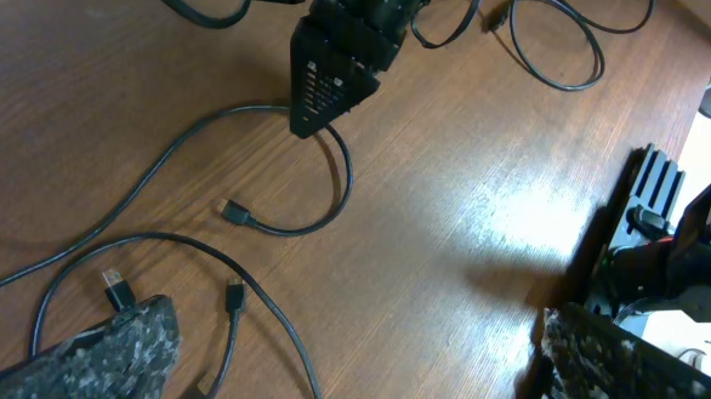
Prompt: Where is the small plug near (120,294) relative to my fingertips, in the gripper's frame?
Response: left 7.5 in, down 5.2 in, forward 6.1 in

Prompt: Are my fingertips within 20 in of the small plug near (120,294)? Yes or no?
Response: yes

